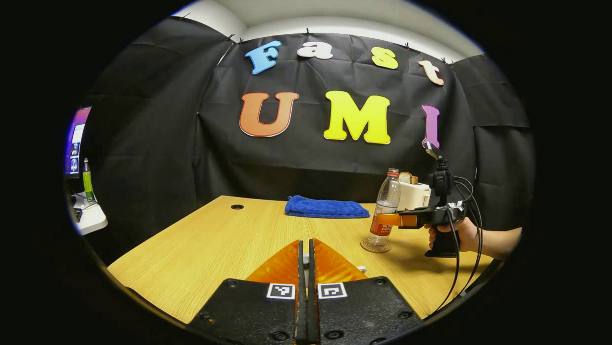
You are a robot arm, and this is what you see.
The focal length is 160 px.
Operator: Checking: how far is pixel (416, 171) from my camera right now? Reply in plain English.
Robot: From the viewpoint of this photo, pixel (416, 171) is 669 millimeters away.
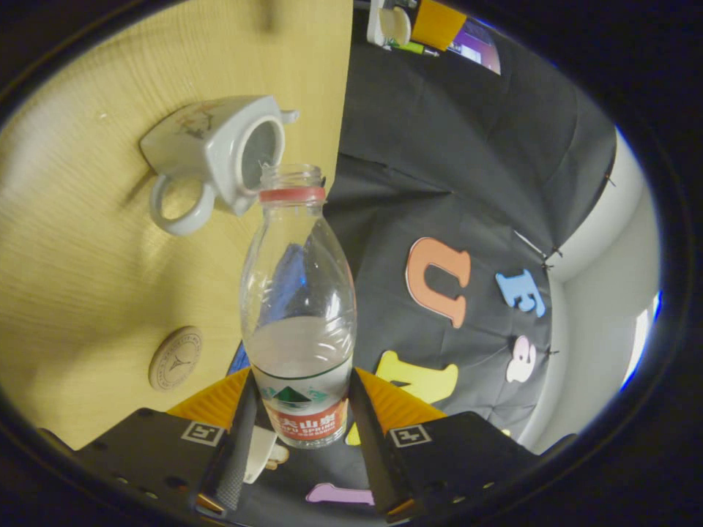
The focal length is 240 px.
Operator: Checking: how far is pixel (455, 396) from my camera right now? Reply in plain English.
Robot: From the viewpoint of this photo, pixel (455, 396) is 565 millimeters away.
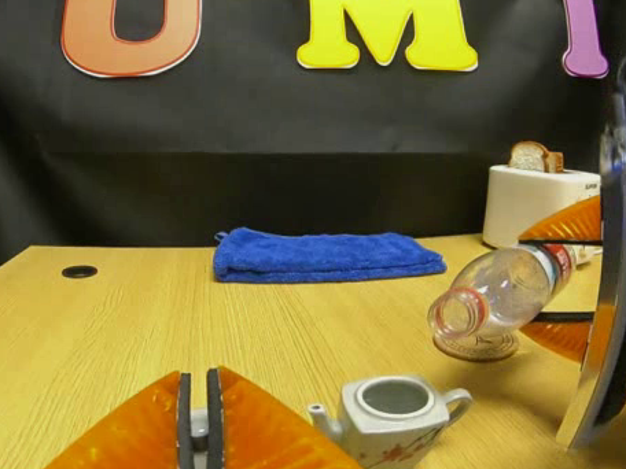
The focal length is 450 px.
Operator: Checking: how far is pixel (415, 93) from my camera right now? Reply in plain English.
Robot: From the viewpoint of this photo, pixel (415, 93) is 703 millimeters away.
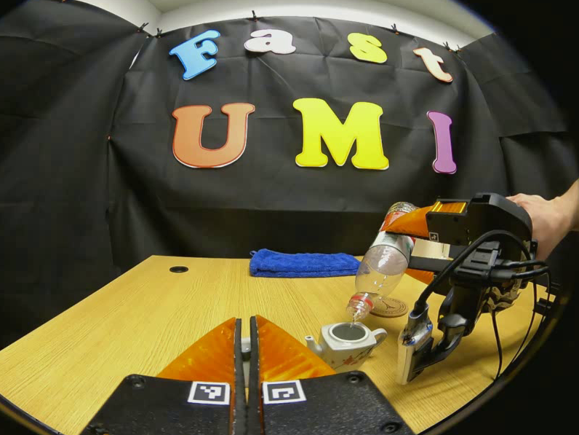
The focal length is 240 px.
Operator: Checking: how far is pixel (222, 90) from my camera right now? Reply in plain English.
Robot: From the viewpoint of this photo, pixel (222, 90) is 712 millimeters away.
